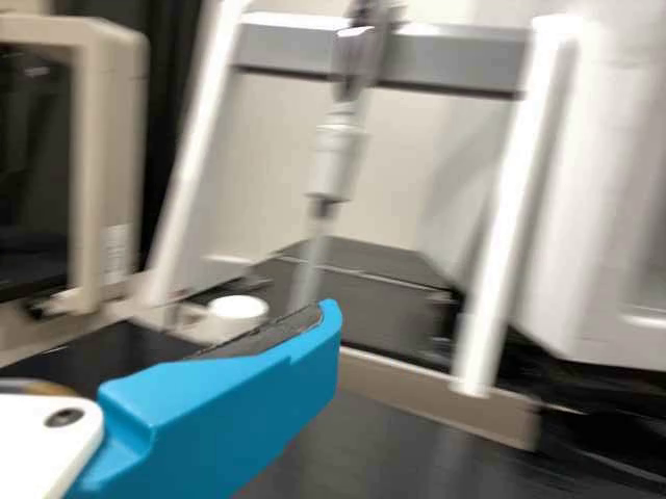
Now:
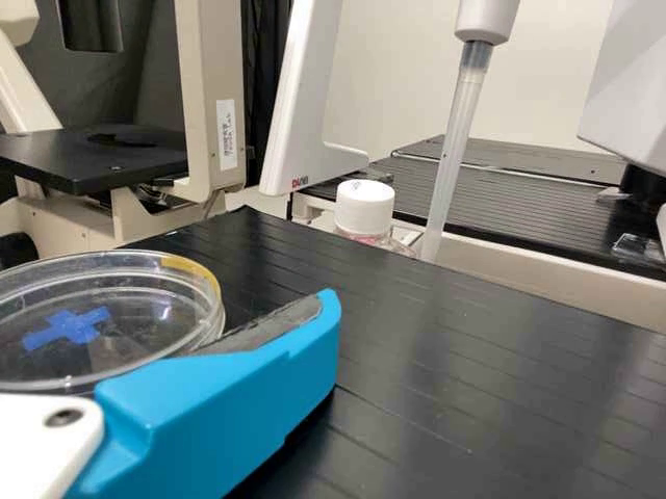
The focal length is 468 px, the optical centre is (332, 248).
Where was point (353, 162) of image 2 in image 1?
[236, 270]
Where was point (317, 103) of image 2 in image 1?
[201, 225]
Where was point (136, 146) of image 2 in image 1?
[20, 254]
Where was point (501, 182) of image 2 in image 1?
[357, 287]
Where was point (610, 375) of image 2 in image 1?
[410, 459]
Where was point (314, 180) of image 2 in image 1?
[199, 289]
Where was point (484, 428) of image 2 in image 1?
out of view
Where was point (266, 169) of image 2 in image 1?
[152, 282]
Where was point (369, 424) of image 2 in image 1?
out of view
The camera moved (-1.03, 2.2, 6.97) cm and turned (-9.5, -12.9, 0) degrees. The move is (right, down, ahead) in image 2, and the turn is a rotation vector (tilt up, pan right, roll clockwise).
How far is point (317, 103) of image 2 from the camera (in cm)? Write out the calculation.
Same point in image 1: (201, 225)
Lens distortion: small
Corrected for the turn = (201, 225) rotated by (9.5, 12.9, 0) degrees = (308, 148)
Disparity in y = 148 - 103 = 45 px
Pixels from centre = 148 - 248 = -100 px
Depth = (focal length × move down - pixels from centre × move ahead) / disparity = (468 × 2.2 - (-100) × 6.97) / 45 = (1029.6 - (-697)) / 45 = 1726.6 / 45 = 38.4 cm
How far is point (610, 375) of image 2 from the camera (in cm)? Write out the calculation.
Same point in image 1: (410, 459)
Lens distortion: small
Corrected for the turn = (410, 459) rotated by (9.5, 12.9, 0) degrees = (516, 381)
Disparity in x = 516 - 610 = -94 px
Pixels from centre = 516 - 332 = 184 px
Depth = (focal length × move right - pixels from centre × move ahead) / disparity = (468 × (-1.03) - 184 × 6.97) / (-94) = (-482.04 - 1282.48) / (-94) = -1764.52 / (-94) = 18.8 cm
